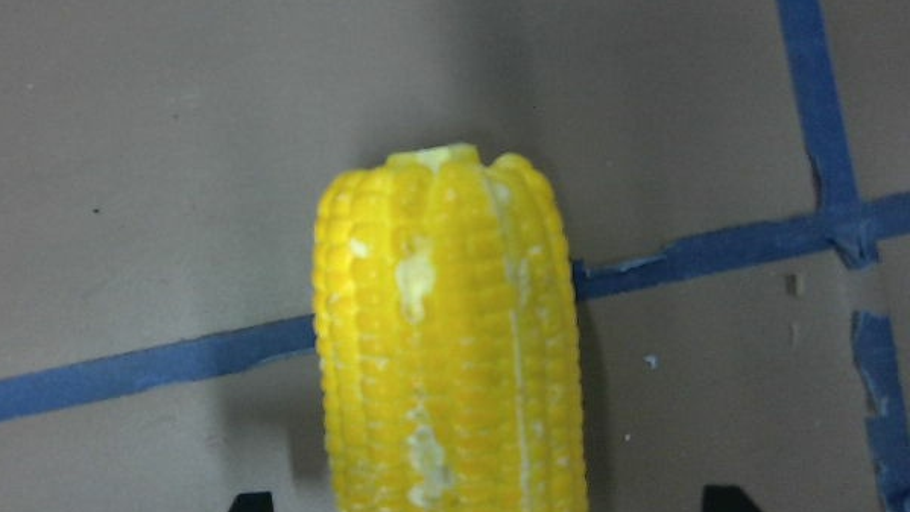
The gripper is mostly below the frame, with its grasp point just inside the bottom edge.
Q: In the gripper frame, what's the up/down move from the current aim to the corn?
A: up: 1.9 inches
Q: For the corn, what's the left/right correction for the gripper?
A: left: 0.3 inches
